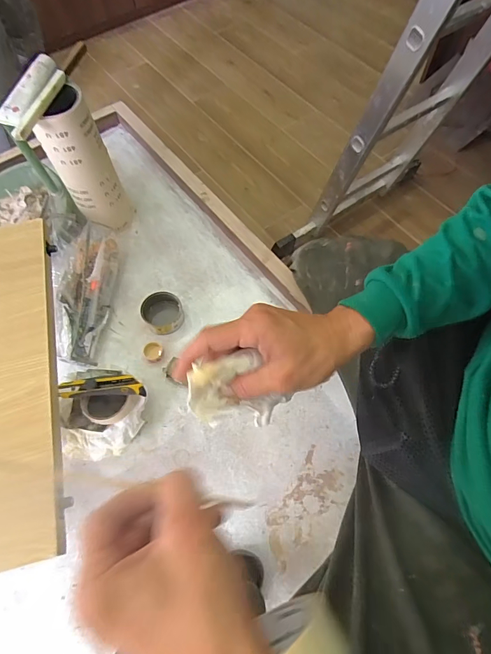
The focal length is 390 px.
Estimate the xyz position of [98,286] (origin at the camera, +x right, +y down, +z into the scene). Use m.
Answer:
(-0.317, -0.088, 0.841)

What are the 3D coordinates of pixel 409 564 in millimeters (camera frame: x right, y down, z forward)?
(136, 197, 319)

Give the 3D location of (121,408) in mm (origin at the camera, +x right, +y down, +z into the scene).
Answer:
(-221, 145, 693)

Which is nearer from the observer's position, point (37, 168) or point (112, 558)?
point (112, 558)

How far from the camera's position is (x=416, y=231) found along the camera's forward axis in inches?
54.17

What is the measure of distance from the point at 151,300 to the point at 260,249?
0.267 m

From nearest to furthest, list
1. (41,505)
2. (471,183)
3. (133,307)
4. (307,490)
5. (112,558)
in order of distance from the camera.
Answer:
(112,558)
(41,505)
(307,490)
(133,307)
(471,183)

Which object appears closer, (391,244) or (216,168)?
(391,244)

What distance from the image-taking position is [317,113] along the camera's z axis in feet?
5.637

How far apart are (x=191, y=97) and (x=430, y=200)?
1.158 m

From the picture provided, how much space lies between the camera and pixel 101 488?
2.298 ft

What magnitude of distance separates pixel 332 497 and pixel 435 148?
145.1 centimetres

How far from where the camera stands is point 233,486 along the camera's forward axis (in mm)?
688

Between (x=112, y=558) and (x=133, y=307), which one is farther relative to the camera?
(x=133, y=307)

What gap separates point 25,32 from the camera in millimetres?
1076

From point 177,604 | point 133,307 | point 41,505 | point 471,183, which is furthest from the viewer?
point 471,183

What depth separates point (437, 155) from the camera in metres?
1.521

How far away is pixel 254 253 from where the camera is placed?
0.891 metres

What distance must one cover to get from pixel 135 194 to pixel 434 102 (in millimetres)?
814

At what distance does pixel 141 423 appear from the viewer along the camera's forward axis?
2.331 ft

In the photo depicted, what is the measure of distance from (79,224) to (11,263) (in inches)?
17.94

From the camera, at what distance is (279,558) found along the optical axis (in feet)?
2.081

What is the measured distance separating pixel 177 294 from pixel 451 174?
1.214 meters
